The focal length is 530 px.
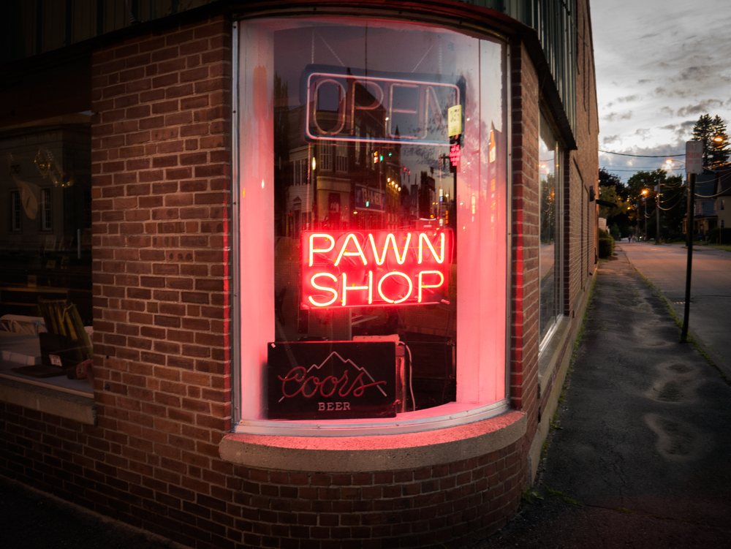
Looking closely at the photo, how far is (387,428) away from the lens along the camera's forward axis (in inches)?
123

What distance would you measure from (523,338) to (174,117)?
2.59m

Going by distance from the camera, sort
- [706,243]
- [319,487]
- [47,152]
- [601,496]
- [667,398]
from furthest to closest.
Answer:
[706,243] > [667,398] > [47,152] > [601,496] > [319,487]

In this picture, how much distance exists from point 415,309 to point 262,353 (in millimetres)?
1006

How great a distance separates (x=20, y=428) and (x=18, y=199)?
202cm

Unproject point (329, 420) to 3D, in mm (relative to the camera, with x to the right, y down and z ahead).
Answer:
(-217, 878, 3180)

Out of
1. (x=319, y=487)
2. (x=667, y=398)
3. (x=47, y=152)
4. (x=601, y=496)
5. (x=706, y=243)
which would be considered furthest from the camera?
(x=706, y=243)

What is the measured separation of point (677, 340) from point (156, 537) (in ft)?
28.4

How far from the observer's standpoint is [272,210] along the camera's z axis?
319 cm

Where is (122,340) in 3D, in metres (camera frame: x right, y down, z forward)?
(-1.55, 0.42, 3.37)

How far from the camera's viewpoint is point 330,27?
3107 millimetres

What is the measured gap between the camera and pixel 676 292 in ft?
51.3

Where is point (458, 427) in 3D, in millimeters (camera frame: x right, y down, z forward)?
(568, 932, 3227)

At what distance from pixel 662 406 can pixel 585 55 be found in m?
9.24

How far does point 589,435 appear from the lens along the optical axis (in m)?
4.89

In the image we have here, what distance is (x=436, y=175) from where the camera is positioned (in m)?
3.49

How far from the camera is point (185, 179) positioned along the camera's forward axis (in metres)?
3.05

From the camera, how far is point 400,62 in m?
3.29

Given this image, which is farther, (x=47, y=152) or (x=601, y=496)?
(x=47, y=152)

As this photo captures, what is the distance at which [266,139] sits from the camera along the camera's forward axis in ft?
10.3

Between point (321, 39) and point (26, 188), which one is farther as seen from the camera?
point (26, 188)

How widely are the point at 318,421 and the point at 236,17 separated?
2.37 meters
